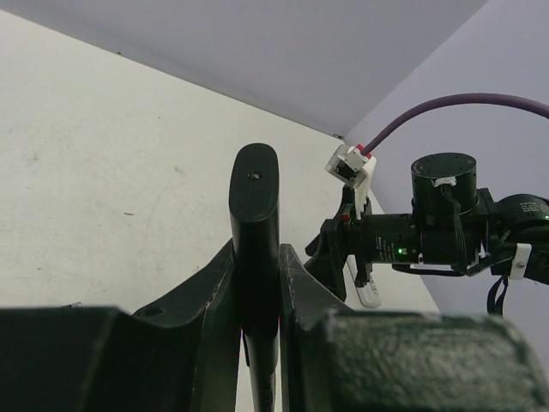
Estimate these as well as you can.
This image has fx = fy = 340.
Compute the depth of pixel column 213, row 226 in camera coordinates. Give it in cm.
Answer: About 51.6 cm
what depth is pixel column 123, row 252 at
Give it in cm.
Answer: About 40.1 cm
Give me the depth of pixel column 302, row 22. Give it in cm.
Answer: About 72.8 cm
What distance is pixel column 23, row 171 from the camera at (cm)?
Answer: About 38.3 cm
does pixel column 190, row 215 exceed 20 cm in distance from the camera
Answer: Yes
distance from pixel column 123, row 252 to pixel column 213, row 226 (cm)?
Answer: About 14.7 cm
